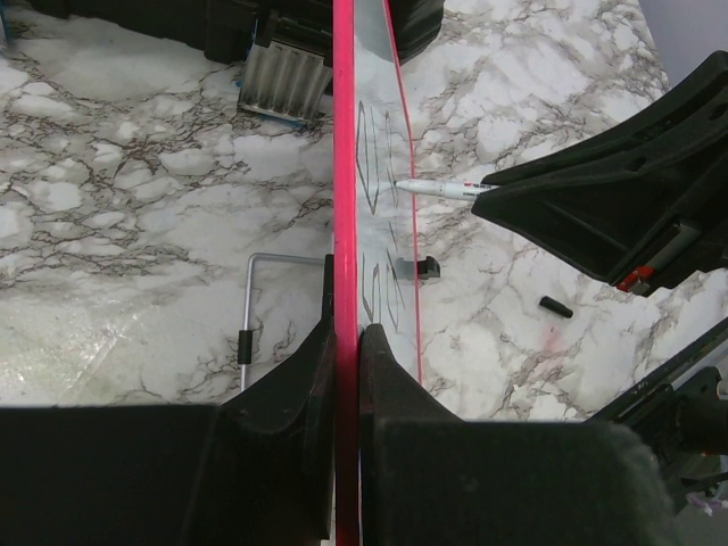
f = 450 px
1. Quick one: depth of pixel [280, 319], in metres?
About 0.362 metres.
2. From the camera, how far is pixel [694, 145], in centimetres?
About 17.4 centimetres.
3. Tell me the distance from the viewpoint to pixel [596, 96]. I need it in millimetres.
About 594 millimetres.
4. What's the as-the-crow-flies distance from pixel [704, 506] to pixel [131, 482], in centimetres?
About 71.0 centimetres.
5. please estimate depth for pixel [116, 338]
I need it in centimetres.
About 31.2 centimetres.
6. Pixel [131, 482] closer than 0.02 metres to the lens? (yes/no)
No.
